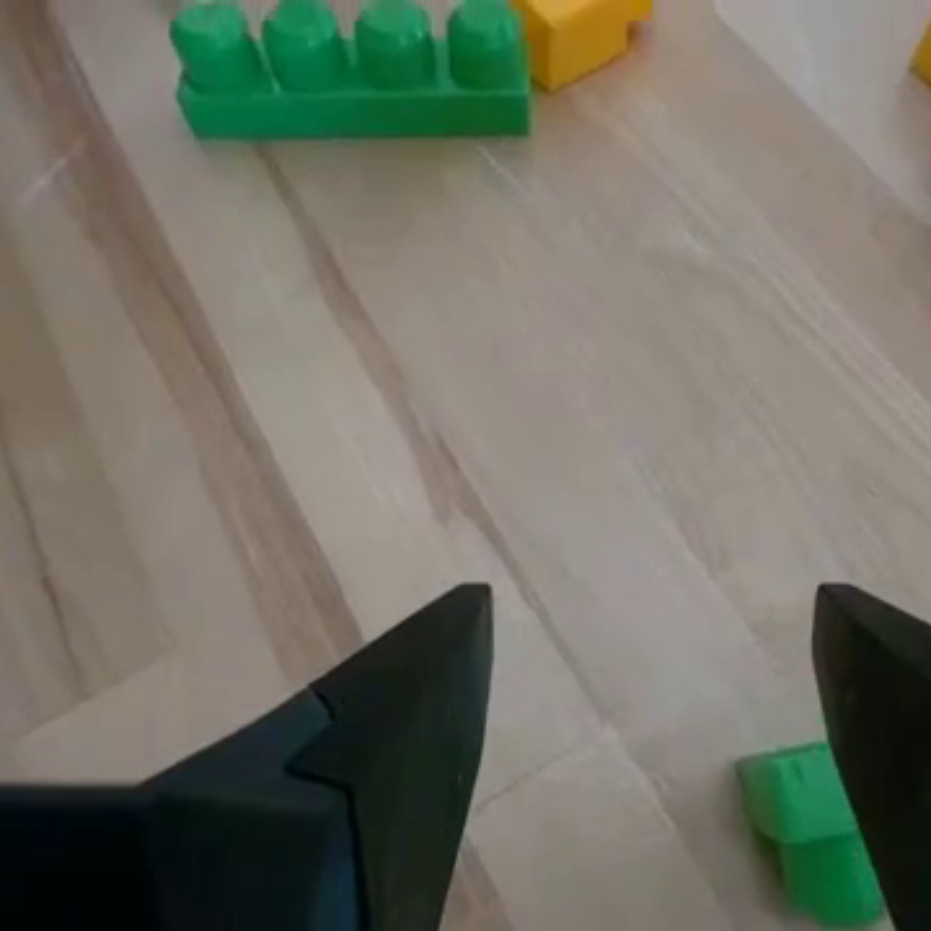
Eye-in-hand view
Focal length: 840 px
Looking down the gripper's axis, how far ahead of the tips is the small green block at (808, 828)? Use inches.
2.1 inches or so.
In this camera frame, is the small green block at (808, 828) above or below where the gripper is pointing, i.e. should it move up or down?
Down, in the camera frame.
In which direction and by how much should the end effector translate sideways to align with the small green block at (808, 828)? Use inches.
1.7 inches to the right, more or less.
